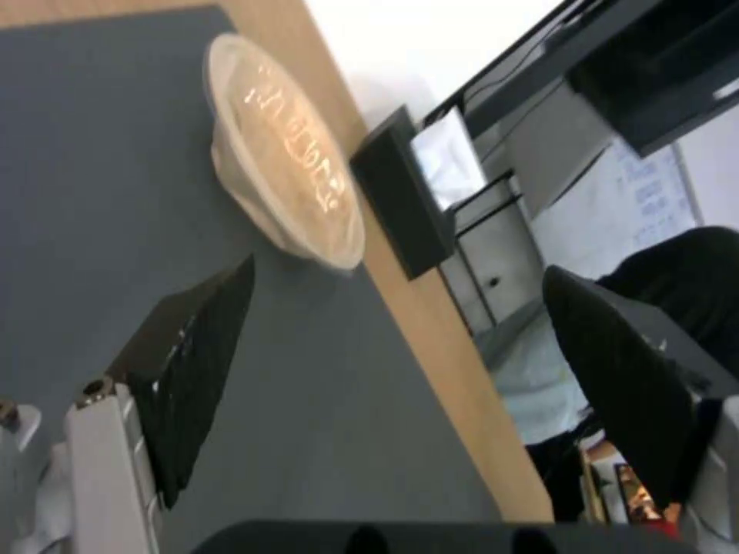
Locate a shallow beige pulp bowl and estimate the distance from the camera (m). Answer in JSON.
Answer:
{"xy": [285, 155], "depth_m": 0.423}

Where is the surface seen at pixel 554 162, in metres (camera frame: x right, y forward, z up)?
(0.839, 1.674, 0.390)

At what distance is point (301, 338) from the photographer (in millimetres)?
397

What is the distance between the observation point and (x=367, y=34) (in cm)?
69.6

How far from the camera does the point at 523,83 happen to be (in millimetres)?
772

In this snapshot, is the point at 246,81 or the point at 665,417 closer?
the point at 665,417

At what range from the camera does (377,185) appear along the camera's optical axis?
62.4cm

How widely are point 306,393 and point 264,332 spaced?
0.064 metres

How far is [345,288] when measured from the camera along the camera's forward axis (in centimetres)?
49.4

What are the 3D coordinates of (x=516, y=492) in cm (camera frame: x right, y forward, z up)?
(31.6, 79.2, -34.1)

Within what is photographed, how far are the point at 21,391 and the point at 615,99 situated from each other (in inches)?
33.37

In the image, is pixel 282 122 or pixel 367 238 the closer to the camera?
pixel 282 122

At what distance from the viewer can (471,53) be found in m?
0.670

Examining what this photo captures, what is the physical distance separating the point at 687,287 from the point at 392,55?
1000mm

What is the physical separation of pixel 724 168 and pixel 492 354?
2.055m

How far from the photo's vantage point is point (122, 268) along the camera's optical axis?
0.266 m

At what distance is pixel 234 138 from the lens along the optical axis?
0.310 m
